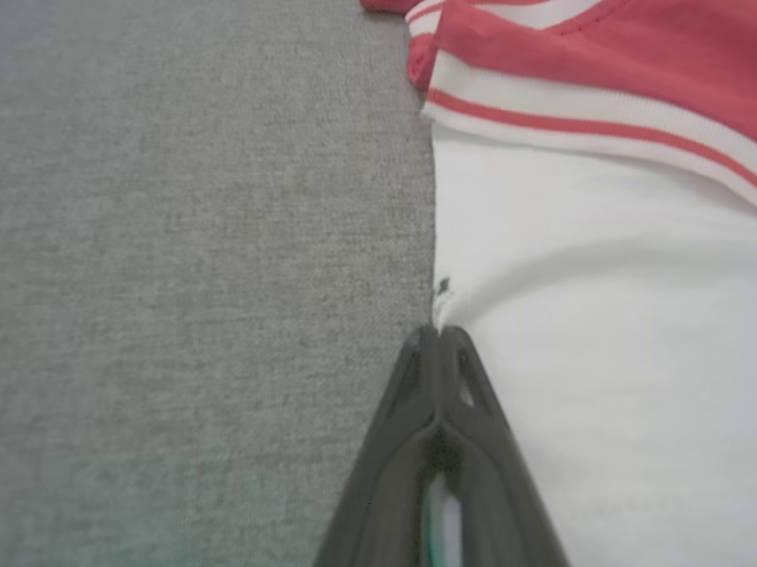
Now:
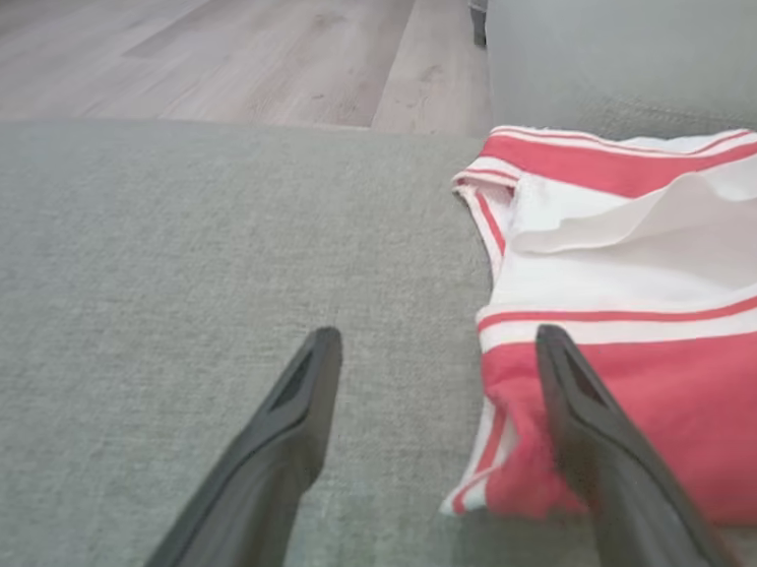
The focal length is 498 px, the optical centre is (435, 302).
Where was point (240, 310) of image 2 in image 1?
out of view
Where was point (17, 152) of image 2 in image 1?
out of view
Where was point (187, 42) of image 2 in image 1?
out of view
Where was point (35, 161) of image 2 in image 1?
out of view
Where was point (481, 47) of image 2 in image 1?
out of view
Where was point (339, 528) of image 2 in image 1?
out of view
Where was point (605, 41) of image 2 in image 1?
out of view
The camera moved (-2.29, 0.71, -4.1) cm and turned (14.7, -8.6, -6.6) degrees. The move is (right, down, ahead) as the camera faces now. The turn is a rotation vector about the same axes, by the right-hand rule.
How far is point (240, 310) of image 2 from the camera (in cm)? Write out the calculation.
Match in image 1: out of view, so can't triangulate
Depth by eye ~ 15.4 cm
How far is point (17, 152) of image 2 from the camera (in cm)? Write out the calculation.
Match in image 1: out of view, so can't triangulate
Depth by eye ~ 24.2 cm
